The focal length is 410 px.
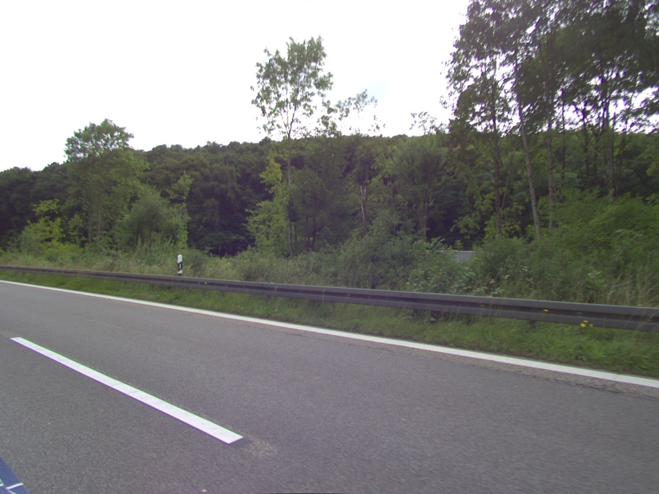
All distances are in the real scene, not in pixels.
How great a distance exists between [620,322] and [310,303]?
18.6 feet

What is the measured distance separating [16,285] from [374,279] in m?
18.4

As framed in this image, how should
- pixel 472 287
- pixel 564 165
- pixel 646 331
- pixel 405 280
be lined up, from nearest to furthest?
pixel 646 331, pixel 472 287, pixel 405 280, pixel 564 165

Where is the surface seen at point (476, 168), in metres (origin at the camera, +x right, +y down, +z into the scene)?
(13.68, -7.10, 39.23)

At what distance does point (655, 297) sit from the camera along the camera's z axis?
7957 millimetres

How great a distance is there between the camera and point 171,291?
13.4 meters

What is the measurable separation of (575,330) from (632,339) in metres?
0.70

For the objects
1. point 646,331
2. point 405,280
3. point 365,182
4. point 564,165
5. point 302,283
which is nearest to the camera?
point 646,331

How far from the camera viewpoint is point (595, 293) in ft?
25.1

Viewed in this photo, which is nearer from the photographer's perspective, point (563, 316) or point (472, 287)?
point (563, 316)

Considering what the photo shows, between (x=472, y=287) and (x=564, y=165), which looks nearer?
(x=472, y=287)

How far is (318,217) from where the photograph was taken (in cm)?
2605

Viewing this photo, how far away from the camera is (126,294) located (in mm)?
13507

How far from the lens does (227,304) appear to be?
10360 millimetres

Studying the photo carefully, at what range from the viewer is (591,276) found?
784cm

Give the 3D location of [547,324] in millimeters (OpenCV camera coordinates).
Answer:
(3436, 1184, 6688)

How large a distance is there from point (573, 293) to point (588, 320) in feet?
7.01

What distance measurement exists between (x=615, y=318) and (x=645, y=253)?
3.76m

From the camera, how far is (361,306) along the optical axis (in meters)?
8.57

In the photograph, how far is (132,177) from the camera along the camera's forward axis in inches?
2098

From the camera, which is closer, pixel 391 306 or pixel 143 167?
pixel 391 306

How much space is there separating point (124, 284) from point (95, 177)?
140 feet

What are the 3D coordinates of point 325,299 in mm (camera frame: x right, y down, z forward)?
(-84, 1084, 8647)
